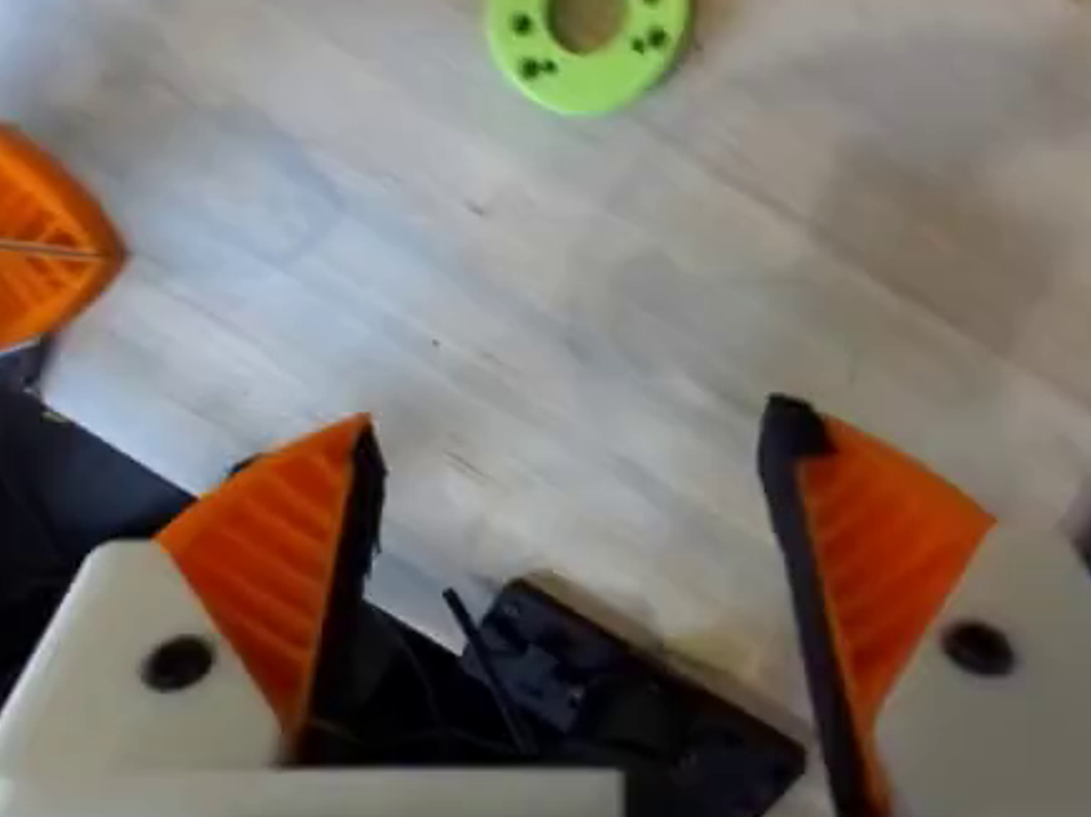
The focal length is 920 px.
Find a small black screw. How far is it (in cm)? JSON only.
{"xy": [177, 667], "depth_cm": 12.9}
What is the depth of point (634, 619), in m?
0.51
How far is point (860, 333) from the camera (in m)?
0.45
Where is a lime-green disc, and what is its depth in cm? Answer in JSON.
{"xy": [579, 81], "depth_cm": 41.9}
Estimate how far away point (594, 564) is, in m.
0.51
